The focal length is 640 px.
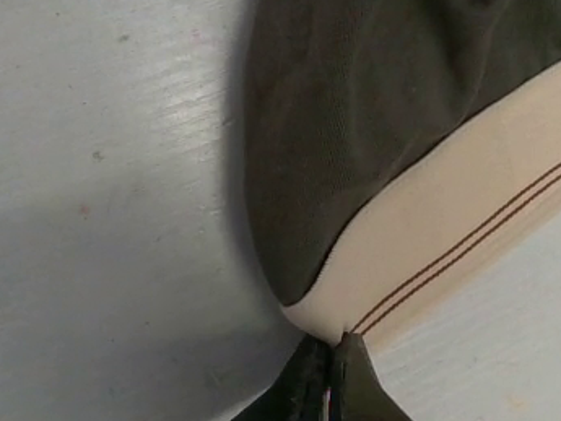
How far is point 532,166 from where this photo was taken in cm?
15.4

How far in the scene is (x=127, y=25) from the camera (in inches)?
4.29

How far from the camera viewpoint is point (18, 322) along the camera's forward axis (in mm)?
121

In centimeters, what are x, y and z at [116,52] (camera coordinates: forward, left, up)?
(11.0, 2.7, 2.6)

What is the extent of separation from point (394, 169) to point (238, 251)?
0.038 meters

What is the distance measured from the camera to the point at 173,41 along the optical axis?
4.43 inches

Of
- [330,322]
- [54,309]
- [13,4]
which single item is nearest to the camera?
[13,4]

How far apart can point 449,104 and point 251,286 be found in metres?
0.058

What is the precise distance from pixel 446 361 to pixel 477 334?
0.039ft

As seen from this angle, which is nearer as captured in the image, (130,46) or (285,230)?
(130,46)

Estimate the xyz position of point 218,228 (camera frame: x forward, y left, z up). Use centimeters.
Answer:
(12.9, 1.2, -0.4)

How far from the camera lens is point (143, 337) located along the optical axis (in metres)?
0.132

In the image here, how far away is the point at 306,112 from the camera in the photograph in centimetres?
12.3

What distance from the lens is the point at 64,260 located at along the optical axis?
120 mm

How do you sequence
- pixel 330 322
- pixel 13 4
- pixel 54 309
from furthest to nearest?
pixel 330 322 → pixel 54 309 → pixel 13 4

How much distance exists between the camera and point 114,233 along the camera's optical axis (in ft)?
0.398

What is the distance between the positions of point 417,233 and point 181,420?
2.69 inches

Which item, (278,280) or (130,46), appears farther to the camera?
(278,280)

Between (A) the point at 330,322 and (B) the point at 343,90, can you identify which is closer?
(B) the point at 343,90

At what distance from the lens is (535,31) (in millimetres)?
138

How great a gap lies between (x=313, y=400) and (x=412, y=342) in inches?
2.68

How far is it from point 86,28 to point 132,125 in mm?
17

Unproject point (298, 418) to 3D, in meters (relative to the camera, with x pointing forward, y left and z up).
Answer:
(0.093, -0.003, -0.031)
